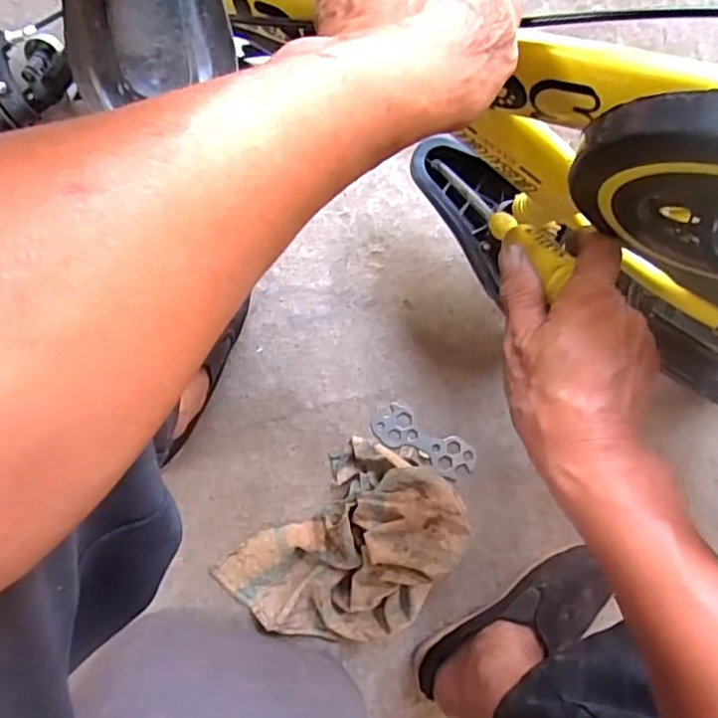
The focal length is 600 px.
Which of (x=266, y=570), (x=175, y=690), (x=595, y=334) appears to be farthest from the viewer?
(x=266, y=570)

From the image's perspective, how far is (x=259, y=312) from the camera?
625mm

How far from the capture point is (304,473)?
0.652 m

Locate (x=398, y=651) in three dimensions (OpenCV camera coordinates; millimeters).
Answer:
(45, 335, 689)

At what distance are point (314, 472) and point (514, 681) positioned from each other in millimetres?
278

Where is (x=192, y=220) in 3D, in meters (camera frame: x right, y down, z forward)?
(-0.039, -0.033, 0.142)

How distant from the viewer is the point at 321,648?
2.193 feet

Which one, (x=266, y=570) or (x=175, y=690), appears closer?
(x=175, y=690)

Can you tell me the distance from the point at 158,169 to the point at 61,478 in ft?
0.235

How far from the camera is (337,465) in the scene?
64.9 cm

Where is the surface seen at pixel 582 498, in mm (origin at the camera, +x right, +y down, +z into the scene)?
(107, 67, 288)

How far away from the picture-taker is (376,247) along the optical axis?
634 mm

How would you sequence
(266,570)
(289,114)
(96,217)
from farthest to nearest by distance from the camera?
(266,570), (289,114), (96,217)

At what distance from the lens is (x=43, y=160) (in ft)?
0.411

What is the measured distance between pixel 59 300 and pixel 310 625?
62.0 centimetres

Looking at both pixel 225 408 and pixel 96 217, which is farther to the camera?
pixel 225 408

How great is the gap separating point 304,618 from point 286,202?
0.582m

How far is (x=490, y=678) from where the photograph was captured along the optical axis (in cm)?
57.6

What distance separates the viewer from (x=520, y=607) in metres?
0.648

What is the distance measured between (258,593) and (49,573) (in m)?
0.509

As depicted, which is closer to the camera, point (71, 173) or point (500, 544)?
point (71, 173)

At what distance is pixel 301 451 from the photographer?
0.650 m

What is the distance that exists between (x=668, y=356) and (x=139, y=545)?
1.928 feet
